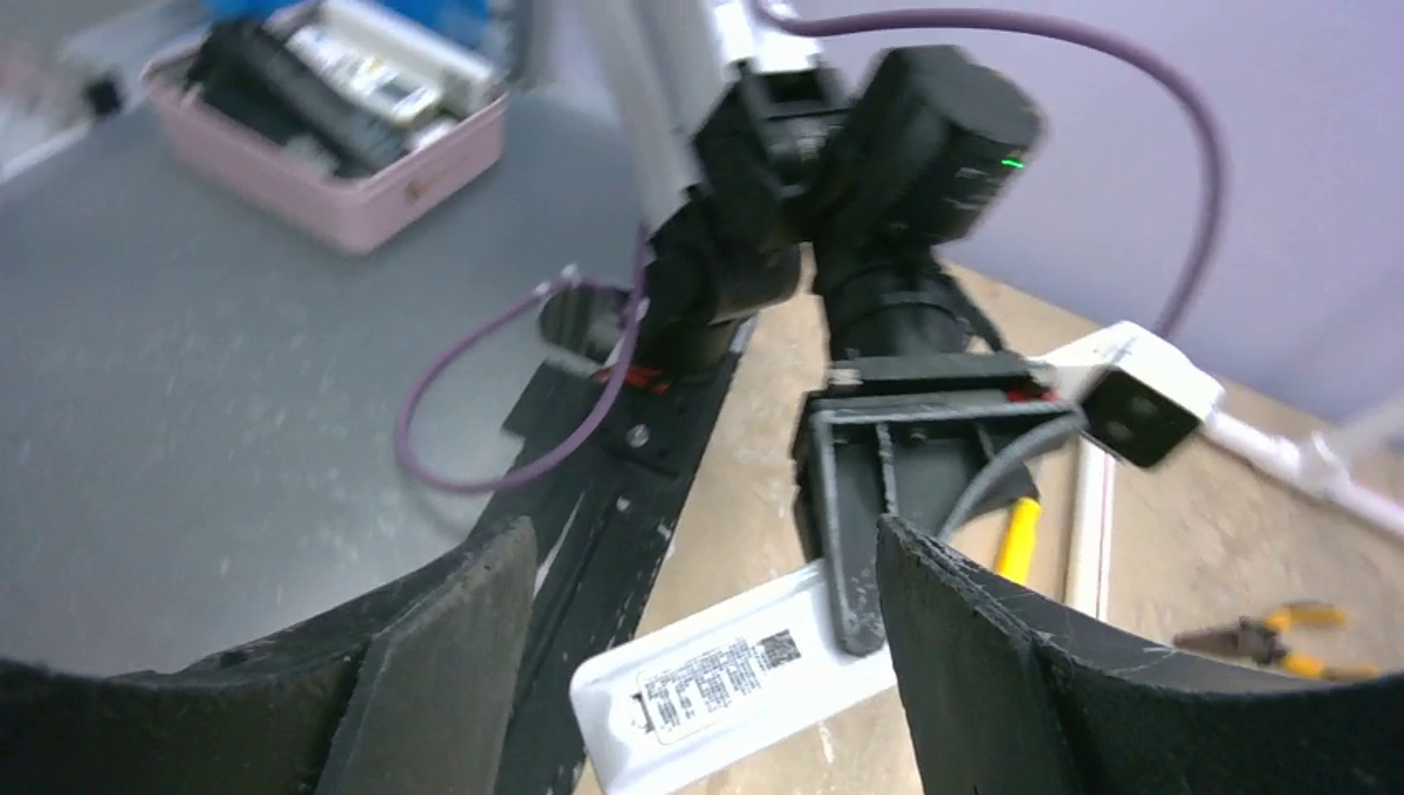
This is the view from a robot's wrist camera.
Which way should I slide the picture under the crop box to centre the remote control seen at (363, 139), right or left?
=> right
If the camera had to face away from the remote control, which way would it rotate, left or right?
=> right
